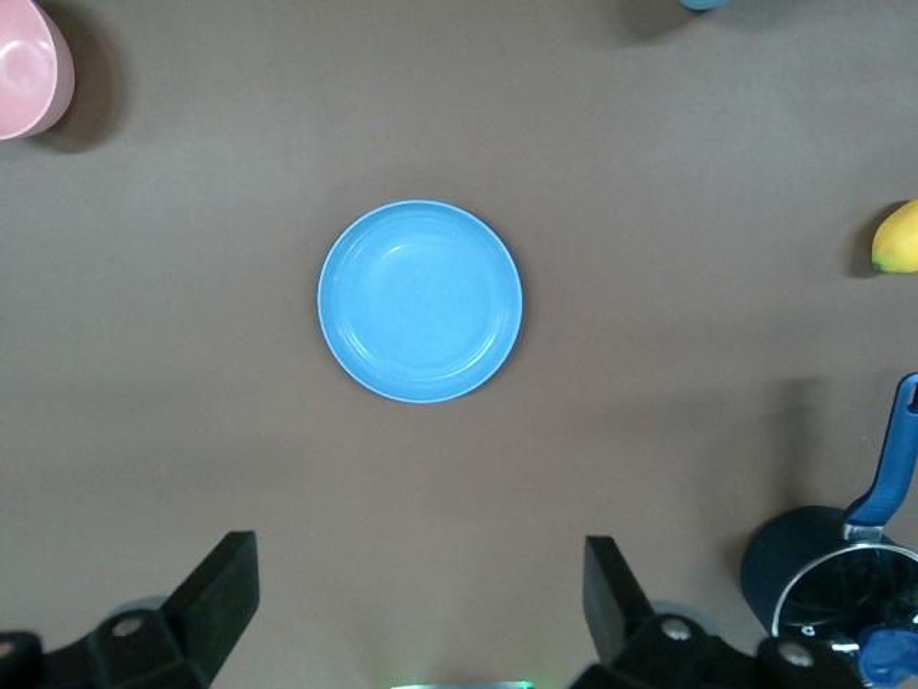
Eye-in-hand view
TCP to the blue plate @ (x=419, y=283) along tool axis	402 millimeters
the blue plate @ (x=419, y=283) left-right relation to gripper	left
